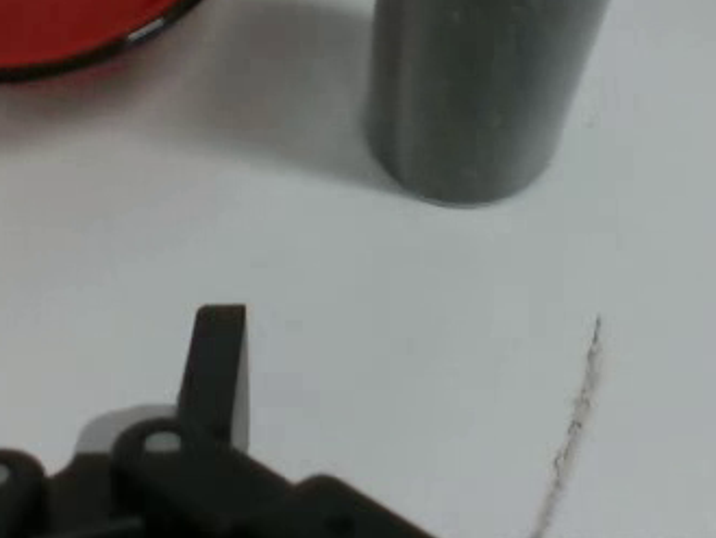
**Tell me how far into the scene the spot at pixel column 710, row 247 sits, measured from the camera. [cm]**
42.0 centimeters

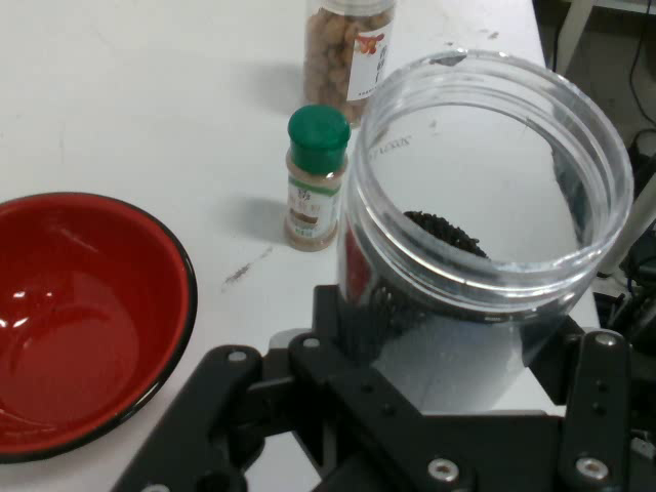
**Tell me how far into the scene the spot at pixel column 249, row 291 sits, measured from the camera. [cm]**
40.5 centimeters

